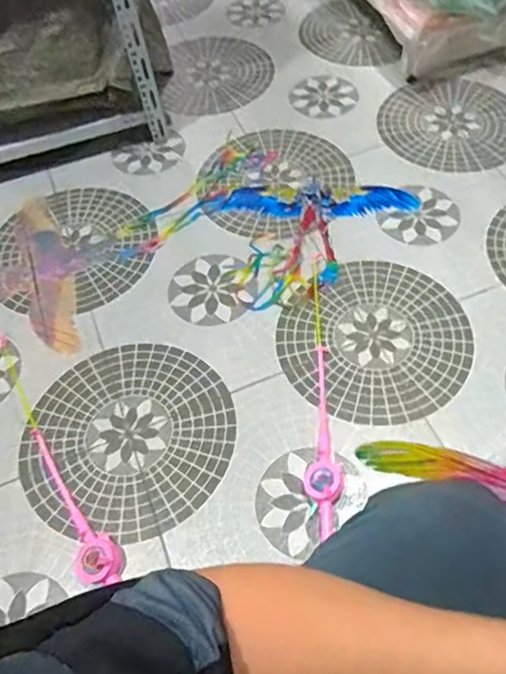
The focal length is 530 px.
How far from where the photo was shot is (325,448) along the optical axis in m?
0.901

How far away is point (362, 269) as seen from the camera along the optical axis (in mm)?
1116

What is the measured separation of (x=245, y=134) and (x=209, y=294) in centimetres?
51.4

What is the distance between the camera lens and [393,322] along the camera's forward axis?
40.74 inches

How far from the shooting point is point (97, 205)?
1.271m

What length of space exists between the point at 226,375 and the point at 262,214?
16.85 inches

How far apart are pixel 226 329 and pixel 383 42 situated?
3.512 feet

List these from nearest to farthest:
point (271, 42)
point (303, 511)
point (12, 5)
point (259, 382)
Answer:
point (303, 511) → point (259, 382) → point (12, 5) → point (271, 42)

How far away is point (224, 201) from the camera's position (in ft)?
4.131

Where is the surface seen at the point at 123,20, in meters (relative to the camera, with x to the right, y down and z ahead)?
(-0.266, -0.660, 1.163)

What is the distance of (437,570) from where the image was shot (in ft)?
1.388

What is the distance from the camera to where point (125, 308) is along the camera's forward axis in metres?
1.119

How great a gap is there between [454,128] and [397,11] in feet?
1.242

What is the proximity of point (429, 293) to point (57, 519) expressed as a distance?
2.641 ft

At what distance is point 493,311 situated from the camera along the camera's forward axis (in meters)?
1.024

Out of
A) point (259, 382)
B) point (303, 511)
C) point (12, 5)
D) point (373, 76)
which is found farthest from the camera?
point (373, 76)

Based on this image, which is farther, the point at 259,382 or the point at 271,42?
the point at 271,42

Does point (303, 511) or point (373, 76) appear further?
point (373, 76)

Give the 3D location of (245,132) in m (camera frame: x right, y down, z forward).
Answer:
(-0.016, -0.523, 1.387)

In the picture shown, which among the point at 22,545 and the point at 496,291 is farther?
the point at 496,291

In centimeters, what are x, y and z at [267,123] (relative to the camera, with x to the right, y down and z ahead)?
(4.0, -54.9, 139.4)

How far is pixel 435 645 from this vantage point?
0.975ft

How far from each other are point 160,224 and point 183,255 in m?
0.113
